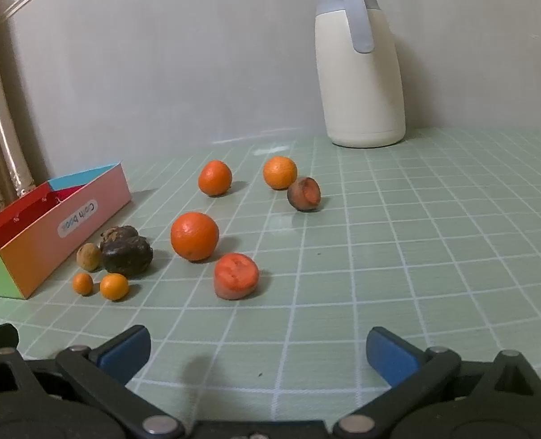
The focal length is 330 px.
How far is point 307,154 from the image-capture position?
481 mm

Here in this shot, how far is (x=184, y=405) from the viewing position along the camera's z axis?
0.13 m

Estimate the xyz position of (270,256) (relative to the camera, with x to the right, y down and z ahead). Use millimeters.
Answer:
(0, 28, 249)

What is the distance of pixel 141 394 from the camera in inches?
5.52

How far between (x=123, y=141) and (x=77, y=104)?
15.8cm

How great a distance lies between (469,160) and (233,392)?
388 millimetres

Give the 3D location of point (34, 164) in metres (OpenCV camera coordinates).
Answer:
(-0.635, -0.165, 0.730)

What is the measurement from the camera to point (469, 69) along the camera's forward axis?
0.48 meters

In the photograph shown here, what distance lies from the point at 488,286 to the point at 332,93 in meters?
0.36

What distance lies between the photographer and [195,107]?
614mm

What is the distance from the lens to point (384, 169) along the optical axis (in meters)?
0.38

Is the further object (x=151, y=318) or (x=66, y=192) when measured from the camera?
(x=66, y=192)

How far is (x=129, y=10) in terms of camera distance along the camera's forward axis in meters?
0.54

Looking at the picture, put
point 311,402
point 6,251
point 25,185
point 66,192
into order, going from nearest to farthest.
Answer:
point 311,402, point 6,251, point 66,192, point 25,185

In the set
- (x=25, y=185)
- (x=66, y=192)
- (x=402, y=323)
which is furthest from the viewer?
(x=25, y=185)

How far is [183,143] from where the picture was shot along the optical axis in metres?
0.65

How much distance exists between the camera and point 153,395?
0.14 meters

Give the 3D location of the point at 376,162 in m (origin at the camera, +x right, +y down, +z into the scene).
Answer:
(0.133, -0.073, 0.401)

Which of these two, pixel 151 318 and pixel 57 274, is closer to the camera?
pixel 151 318

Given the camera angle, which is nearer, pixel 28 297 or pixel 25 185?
pixel 28 297

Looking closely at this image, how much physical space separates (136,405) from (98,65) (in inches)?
29.46

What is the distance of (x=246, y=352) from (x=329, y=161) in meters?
0.32

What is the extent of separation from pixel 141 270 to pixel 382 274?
183 millimetres
